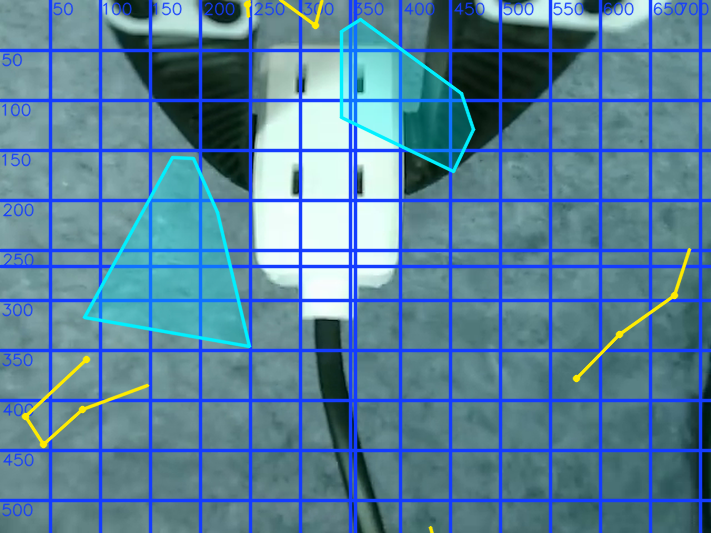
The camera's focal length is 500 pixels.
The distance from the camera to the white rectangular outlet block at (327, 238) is 10.4 cm.
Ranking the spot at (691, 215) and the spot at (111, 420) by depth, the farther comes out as the spot at (691, 215).
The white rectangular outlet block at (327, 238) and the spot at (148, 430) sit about 7.8 cm from each other.
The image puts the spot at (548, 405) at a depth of 14.4 cm.
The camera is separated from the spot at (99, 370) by 14.0 cm.
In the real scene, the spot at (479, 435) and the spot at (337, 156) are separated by 8.9 cm, point to point.
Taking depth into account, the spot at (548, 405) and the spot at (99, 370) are 12.7 cm apart.
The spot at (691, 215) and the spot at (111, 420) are 18.7 cm apart.
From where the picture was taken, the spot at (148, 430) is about 13.7 cm away.
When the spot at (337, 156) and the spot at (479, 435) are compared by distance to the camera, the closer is the spot at (337, 156).
